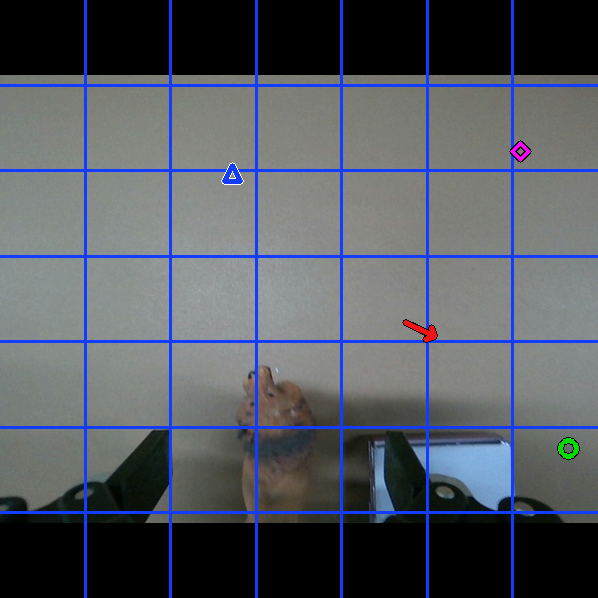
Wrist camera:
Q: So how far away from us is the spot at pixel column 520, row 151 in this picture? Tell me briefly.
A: The depth is 22.2 cm.
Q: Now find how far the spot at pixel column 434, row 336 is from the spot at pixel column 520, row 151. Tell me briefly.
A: Estimated: 12.9 cm.
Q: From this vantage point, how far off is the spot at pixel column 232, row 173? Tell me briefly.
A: 22.5 cm from the camera.
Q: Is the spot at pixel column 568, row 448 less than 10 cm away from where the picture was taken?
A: No
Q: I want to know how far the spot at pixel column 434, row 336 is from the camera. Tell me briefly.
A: Depth: 21.0 cm.
